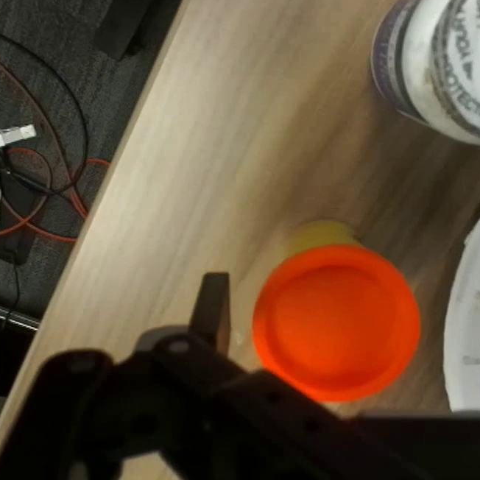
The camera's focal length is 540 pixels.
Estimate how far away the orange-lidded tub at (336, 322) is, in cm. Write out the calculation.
Actual span ≈ 5.1 cm
Edge pixels: (269, 274), (408, 363)
Apparent span = sqrt((408 - 269)^2 + (363 - 274)^2) = 165 px
Distance from the camera = focal length * actual span / apparent span = 540 * 5.1 / 165 = 16.7 cm
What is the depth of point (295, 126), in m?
0.200
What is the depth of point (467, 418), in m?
0.096
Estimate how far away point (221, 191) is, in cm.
20.8
